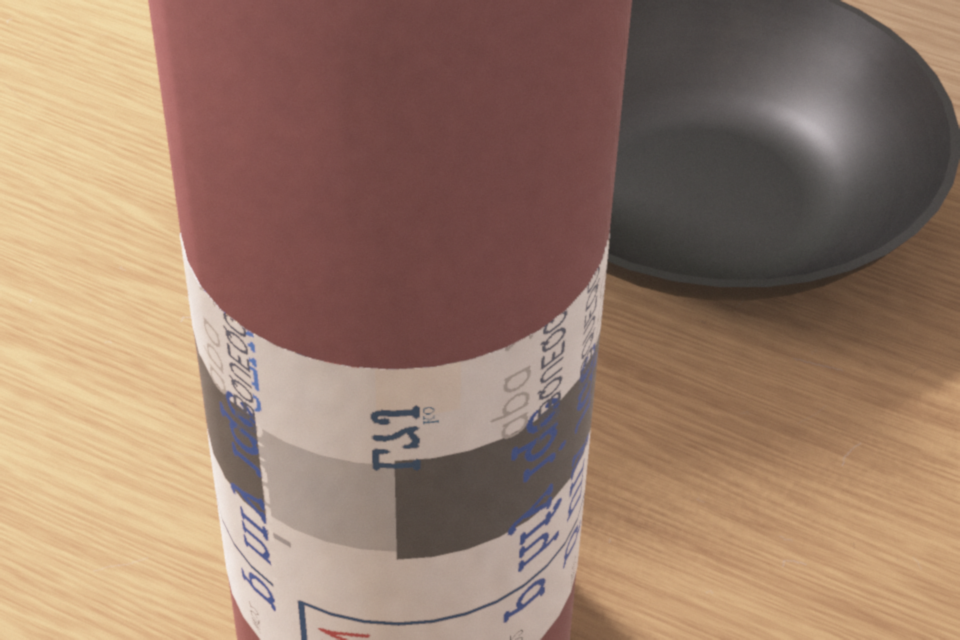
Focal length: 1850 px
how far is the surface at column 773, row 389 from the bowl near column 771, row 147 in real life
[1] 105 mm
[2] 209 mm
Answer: 1
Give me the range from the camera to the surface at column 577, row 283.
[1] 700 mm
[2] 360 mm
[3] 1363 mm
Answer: 2
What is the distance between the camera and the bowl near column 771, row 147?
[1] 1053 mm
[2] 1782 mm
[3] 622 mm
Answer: 3
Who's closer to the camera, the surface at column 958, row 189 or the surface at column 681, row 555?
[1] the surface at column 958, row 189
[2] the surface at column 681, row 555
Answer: 2
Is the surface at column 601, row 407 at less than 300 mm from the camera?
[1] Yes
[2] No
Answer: 2
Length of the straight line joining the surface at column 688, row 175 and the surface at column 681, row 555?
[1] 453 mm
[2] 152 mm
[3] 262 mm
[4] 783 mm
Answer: 2
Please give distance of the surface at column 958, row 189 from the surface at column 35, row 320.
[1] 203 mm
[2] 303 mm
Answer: 2
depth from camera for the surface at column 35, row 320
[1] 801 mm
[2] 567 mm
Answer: 2
